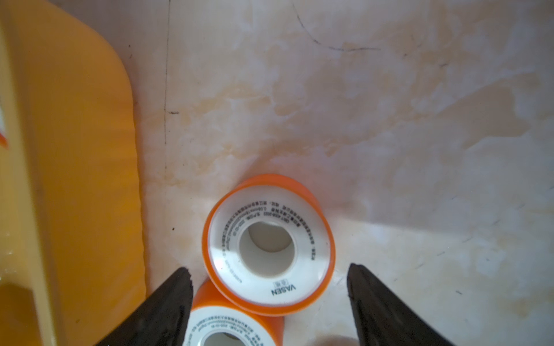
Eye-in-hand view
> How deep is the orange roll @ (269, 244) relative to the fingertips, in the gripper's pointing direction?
Close to 0.033m.
